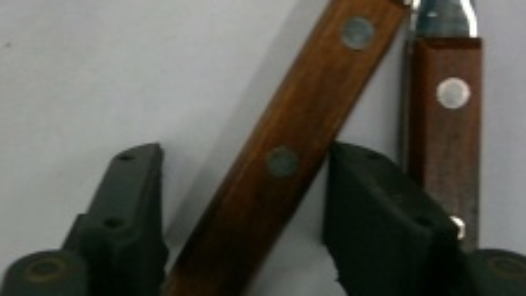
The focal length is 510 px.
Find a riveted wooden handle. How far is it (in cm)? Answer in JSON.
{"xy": [278, 163], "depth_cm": 10.1}
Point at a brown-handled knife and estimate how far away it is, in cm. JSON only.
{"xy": [444, 48], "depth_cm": 9.9}
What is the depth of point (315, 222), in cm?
11.0
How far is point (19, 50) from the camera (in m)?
0.107
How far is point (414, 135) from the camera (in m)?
0.102
